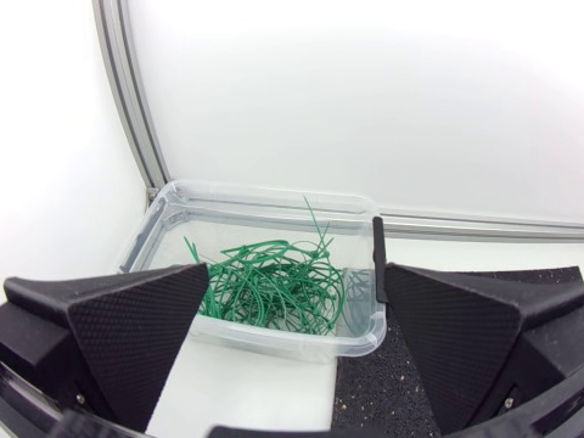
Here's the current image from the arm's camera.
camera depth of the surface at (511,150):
36.9 centimeters
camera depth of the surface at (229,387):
32.8 centimeters
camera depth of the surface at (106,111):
34.0 centimeters
